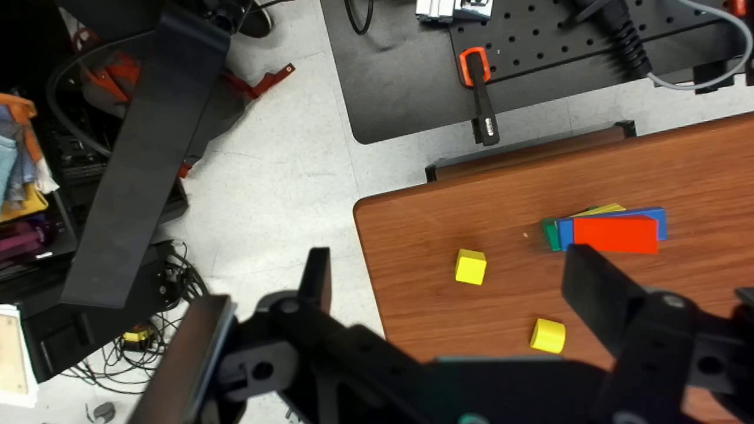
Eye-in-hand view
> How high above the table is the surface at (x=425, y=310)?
0.0 centimetres
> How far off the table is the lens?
50.3 centimetres
